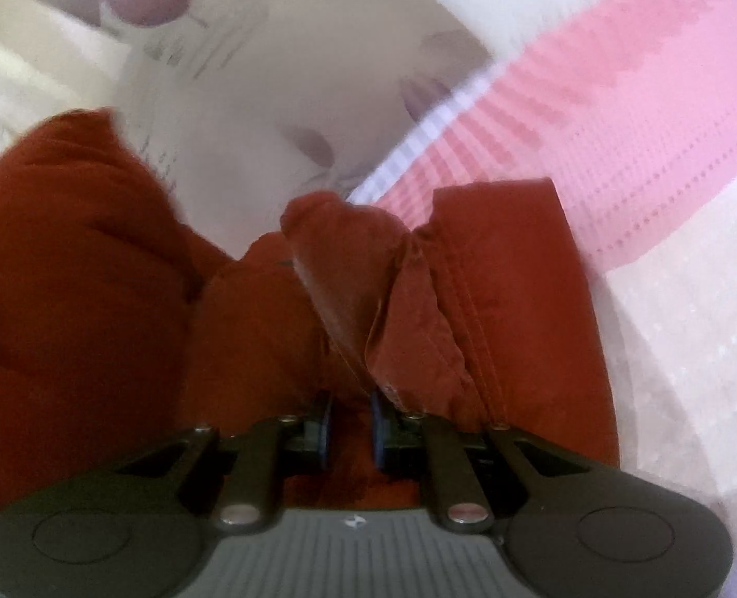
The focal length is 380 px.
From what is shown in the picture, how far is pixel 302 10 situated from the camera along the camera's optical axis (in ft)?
1.052

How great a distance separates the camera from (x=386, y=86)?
14.97 inches

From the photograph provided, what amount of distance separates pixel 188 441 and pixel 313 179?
443 mm

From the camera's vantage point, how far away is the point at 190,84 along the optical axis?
14.70 inches

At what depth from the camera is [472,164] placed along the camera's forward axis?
300 millimetres

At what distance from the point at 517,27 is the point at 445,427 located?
423mm

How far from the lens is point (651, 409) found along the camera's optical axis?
0.320 ft

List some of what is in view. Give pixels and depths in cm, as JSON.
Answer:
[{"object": "flower-printed white cloth", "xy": [266, 93], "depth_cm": 38.6}]

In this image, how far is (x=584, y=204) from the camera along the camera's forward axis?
0.173 m

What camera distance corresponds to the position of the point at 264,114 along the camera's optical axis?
0.407 m

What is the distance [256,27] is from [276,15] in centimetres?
2.6

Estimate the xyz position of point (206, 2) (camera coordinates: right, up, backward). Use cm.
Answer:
(-17.1, 32.7, -30.2)

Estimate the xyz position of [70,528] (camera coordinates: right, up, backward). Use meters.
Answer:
(-0.048, -0.037, -0.040)

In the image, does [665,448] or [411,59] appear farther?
[411,59]

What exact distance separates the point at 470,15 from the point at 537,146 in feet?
0.694

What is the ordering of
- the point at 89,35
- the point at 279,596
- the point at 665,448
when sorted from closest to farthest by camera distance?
the point at 279,596, the point at 665,448, the point at 89,35

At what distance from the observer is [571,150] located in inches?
8.01
